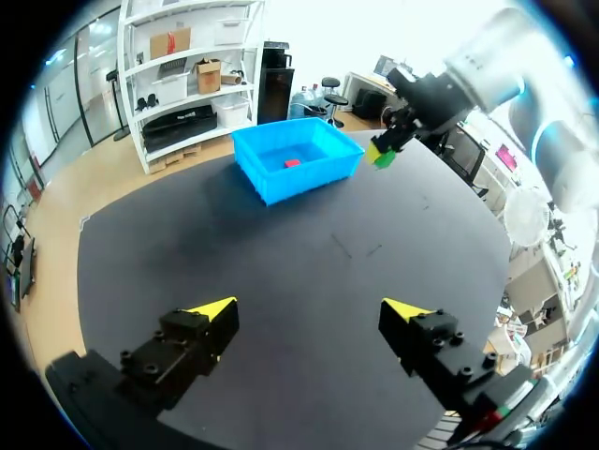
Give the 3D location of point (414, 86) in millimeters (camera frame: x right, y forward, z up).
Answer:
(133, 173, 180)

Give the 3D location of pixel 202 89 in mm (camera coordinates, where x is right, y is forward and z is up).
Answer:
(-801, 1051, 1059)

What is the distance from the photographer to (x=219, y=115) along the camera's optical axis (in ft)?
4.783

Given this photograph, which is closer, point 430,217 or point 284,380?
point 284,380

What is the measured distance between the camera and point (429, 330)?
0.200 ft

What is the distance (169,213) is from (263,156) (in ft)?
0.762

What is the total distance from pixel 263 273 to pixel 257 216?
0.102m

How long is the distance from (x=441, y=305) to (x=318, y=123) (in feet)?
1.569

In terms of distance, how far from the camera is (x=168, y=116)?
121.2 centimetres

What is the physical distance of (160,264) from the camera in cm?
23.6

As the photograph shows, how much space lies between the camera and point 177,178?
1.124 feet

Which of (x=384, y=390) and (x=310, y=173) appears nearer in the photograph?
(x=384, y=390)

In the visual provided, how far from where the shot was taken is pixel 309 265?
0.284 m

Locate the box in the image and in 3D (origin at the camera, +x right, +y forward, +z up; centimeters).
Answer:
(270,182), at (-5.7, 29.2, 7.2)

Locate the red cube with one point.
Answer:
(292, 162)

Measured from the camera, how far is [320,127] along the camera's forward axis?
43.9 cm

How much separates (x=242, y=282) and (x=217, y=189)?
0.191 meters

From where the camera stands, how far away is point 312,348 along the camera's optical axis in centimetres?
21.5

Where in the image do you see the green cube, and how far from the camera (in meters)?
[386, 158], 0.272 meters

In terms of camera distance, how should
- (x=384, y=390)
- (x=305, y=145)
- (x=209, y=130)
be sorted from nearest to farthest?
(x=384, y=390), (x=305, y=145), (x=209, y=130)
